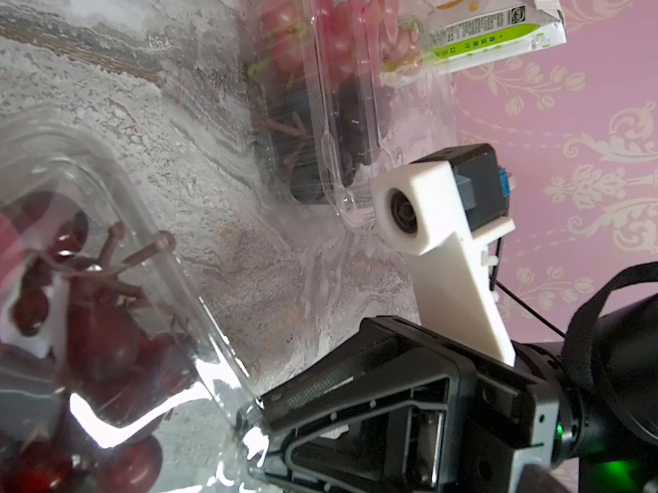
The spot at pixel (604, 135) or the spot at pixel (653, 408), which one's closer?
the spot at pixel (653, 408)
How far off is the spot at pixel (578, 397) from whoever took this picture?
19.1 cm
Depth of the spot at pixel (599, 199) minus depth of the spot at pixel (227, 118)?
36.7 cm
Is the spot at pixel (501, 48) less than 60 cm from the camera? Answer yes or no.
yes
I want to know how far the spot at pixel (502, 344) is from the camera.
17.7 cm
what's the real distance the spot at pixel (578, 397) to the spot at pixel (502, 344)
4.8 cm
